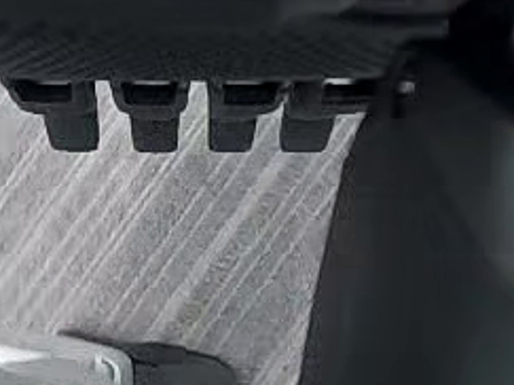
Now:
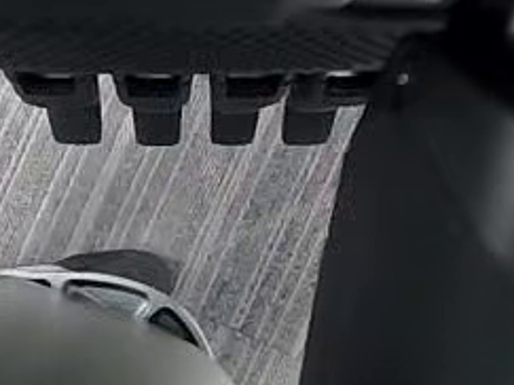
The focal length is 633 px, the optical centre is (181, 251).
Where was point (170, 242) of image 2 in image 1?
[246, 344]
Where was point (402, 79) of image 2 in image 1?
on the gripper
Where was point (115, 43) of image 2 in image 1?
on the gripper
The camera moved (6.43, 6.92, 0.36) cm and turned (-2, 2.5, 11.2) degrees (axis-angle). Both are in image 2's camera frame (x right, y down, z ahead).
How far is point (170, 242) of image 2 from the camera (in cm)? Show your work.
In image 1: (246, 344)
Lens distortion: small
Without the rotation = (246, 344) rotated by (2, -2.5, -11.2) degrees = (233, 310)
Parallax in y = 310 - 242 = 68 px
Pixels from centre = 310 - 251 = 59 px
Depth = (focal length · move down - pixels from centre · move ahead) / parallax = (633 · 6.92 - 59 · 0.36) / 68 = (4380.36 - 21.24) / 68 = 4359.12 / 68 = 64.1 cm
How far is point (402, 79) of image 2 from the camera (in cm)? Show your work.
In image 1: it moves with the camera, so can't triangulate
Depth ≈ 5.1 cm
